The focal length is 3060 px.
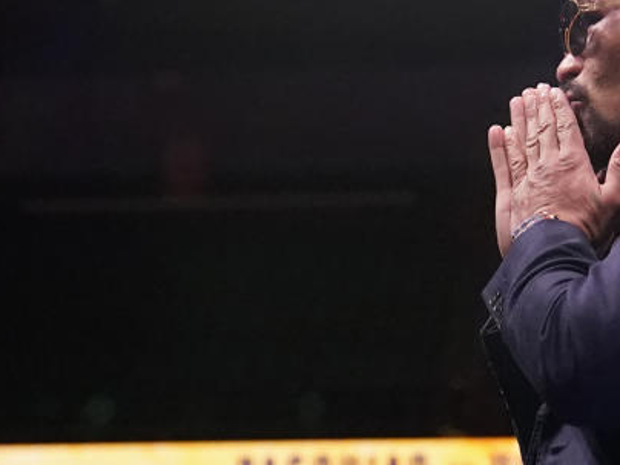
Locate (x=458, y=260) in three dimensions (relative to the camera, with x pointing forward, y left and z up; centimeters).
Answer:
(1277, -62, -11)

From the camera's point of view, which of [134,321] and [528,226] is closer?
[528,226]

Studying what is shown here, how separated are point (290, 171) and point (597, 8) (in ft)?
31.9

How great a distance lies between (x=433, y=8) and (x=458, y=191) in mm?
967

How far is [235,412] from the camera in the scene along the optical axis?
12046 mm

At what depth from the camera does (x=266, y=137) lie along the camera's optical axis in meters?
12.9

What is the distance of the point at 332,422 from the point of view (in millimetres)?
11905

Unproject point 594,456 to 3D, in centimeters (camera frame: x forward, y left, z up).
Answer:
(259, -24, -19)

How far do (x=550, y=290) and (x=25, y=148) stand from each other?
10.6 metres

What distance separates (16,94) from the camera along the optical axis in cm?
1297

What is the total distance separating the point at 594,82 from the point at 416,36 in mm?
9152

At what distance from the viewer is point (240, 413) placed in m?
12.0

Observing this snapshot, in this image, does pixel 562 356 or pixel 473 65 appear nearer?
pixel 562 356

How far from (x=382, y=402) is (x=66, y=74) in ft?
6.68

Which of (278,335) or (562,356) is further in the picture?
(278,335)

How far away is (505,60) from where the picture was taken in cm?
1238

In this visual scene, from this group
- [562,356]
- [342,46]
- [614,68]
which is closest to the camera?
[562,356]

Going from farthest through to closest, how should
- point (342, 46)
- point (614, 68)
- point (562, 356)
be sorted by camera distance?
point (342, 46) → point (614, 68) → point (562, 356)

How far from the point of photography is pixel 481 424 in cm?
1174

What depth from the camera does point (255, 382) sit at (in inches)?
489

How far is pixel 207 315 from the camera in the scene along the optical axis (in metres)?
12.9

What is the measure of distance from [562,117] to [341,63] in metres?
9.63

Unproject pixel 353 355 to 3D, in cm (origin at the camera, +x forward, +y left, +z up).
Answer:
(1265, -18, -51)
